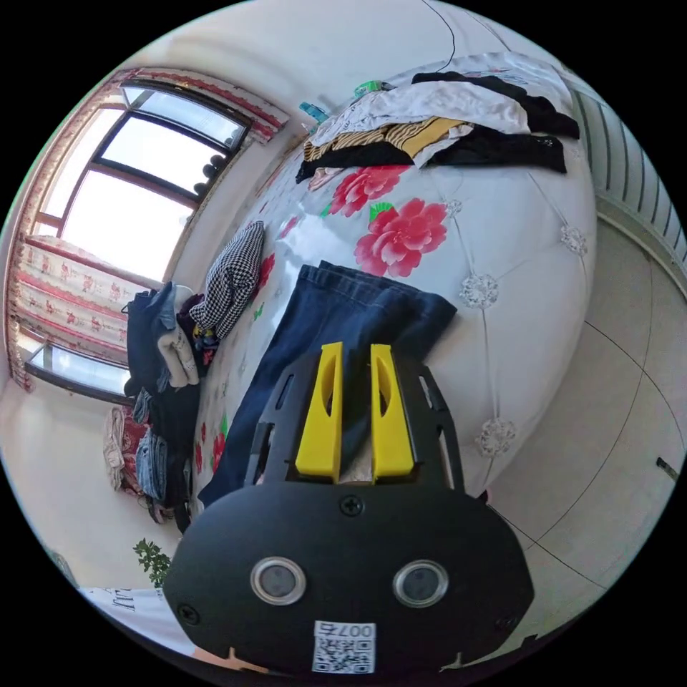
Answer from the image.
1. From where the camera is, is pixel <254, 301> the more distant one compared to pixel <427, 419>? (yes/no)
Yes
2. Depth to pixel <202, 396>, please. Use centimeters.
~70.2cm
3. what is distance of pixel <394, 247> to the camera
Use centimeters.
~21.3cm
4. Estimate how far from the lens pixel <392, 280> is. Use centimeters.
~20.1cm
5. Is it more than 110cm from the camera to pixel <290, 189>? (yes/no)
No
